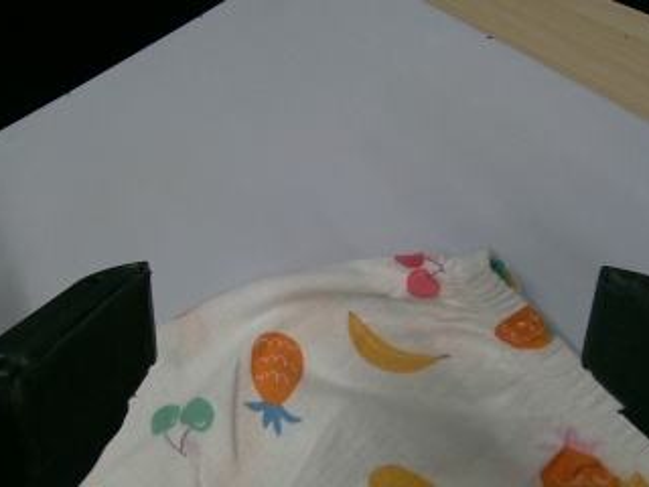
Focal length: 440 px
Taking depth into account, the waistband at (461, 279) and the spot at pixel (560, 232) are 0.06 metres apart.
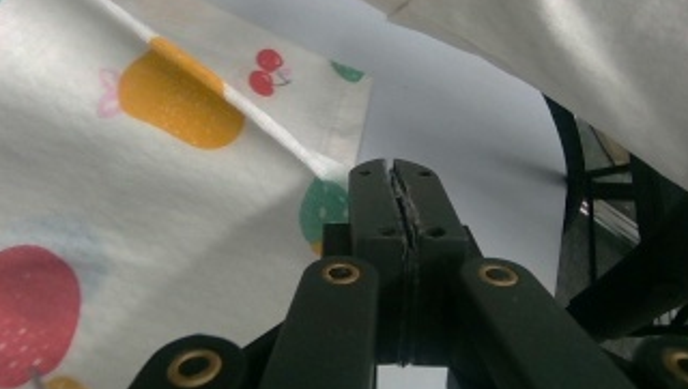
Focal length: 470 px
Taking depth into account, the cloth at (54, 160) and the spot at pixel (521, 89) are 0.28 metres apart.
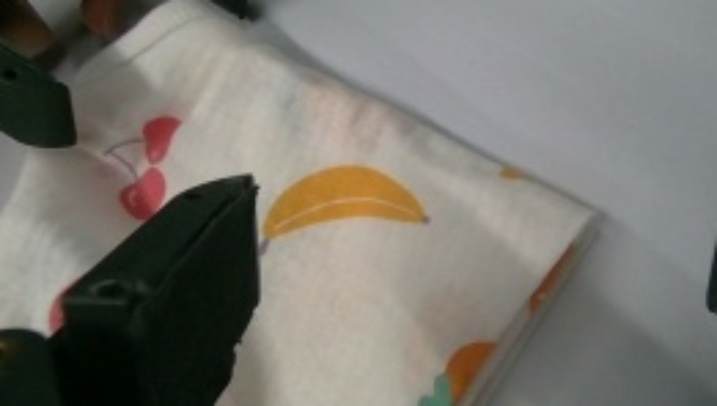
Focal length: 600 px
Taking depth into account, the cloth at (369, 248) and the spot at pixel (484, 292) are 0.03 metres apart.
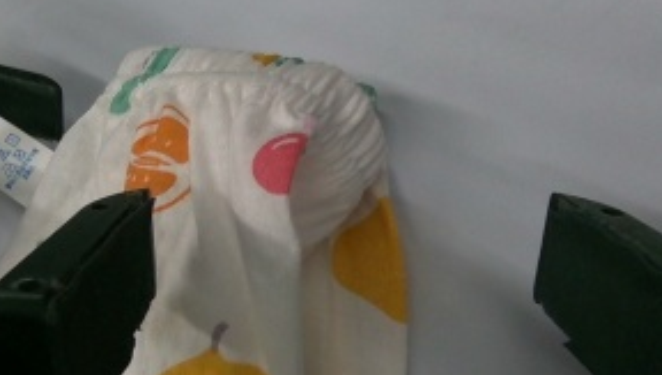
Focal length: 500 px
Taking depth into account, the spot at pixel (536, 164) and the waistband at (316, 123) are 0.06 metres apart.
